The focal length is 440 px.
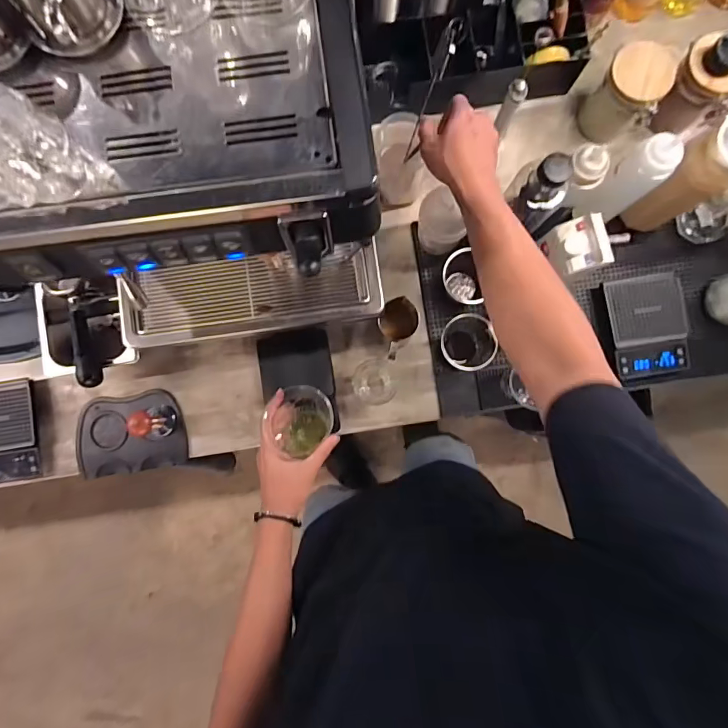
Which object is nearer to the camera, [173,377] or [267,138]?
[267,138]

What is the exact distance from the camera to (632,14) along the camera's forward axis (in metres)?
0.863

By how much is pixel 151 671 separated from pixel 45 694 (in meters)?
0.394

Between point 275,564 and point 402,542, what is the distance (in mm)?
162

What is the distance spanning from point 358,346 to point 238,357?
0.234 meters

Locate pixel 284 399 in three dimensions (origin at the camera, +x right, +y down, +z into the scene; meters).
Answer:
(-0.112, 0.050, 0.616)

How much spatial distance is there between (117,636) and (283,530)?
1512mm

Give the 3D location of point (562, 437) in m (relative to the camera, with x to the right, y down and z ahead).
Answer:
(0.167, 0.062, 0.372)

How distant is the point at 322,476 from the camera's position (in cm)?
156.8

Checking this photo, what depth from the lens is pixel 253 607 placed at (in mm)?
515

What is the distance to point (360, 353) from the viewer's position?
0.849 meters

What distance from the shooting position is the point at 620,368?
0.804 m

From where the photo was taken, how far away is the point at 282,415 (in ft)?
2.070

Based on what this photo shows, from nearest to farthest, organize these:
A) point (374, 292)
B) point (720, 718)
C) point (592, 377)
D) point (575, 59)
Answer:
1. point (720, 718)
2. point (592, 377)
3. point (374, 292)
4. point (575, 59)

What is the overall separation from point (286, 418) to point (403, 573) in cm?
26.5

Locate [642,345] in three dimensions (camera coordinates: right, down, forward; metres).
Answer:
(0.506, -0.033, 0.802)

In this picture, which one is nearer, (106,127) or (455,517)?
(106,127)

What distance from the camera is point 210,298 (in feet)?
2.245

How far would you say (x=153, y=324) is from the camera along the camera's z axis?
68.2 cm

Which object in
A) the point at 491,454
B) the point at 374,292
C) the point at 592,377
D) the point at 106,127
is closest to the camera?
the point at 106,127

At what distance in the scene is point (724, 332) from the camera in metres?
0.860

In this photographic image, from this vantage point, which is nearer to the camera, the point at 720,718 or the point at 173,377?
the point at 720,718

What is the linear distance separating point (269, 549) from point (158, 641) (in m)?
1.413
